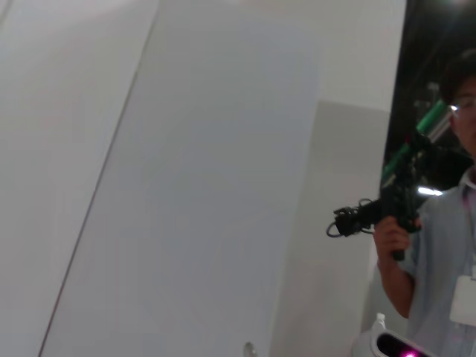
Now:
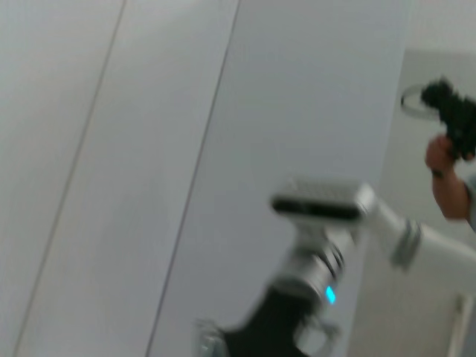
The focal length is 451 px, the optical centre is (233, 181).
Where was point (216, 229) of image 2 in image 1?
[112, 274]
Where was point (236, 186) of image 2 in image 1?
[138, 224]
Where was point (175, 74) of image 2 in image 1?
[74, 89]
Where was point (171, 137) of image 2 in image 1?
[63, 163]
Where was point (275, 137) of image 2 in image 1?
[186, 172]
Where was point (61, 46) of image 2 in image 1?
out of view
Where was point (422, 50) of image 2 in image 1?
[325, 102]
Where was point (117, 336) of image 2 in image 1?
out of view
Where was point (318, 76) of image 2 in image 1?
[234, 110]
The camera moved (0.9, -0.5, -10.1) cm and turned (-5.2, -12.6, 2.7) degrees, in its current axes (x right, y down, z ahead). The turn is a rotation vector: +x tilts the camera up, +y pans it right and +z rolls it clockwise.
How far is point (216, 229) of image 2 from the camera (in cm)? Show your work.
In image 1: (112, 274)
Lens distortion: small
Corrected for the turn = (112, 274) rotated by (5.2, 12.6, -2.7) degrees = (218, 233)
Disparity in y = 233 - 229 = 4 px, too small to triangulate
Depth ≈ 94.9 cm
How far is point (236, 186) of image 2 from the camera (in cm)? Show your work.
In image 1: (138, 224)
Lens distortion: small
Corrected for the turn = (138, 224) rotated by (5.2, 12.6, -2.7) degrees = (240, 184)
Disparity in x = 240 - 236 = 4 px, too small to triangulate
Depth ≈ 96.4 cm
